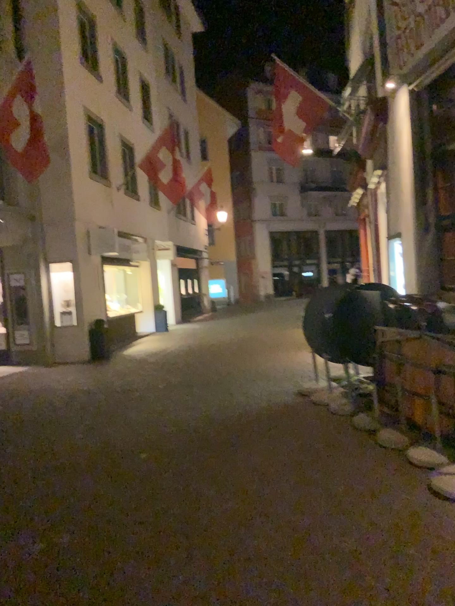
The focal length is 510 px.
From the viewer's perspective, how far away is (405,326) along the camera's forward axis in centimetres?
449

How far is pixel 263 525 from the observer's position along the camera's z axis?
296cm

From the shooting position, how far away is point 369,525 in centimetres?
280

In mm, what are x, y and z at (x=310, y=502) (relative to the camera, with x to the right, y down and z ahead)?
(527, 1290, 3170)

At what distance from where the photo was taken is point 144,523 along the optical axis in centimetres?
318

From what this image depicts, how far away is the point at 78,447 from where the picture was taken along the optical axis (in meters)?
4.87

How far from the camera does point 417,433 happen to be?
3.86 metres

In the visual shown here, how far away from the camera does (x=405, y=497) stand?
10.1 ft

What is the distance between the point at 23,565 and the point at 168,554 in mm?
853

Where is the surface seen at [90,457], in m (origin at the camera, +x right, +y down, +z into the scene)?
(-1.23, 1.45, 4.56)

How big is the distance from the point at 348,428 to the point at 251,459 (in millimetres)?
951

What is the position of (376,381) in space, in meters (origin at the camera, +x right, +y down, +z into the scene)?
(1.41, 0.80, 4.75)

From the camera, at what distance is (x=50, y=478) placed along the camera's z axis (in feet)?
13.7

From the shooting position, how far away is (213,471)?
385 cm
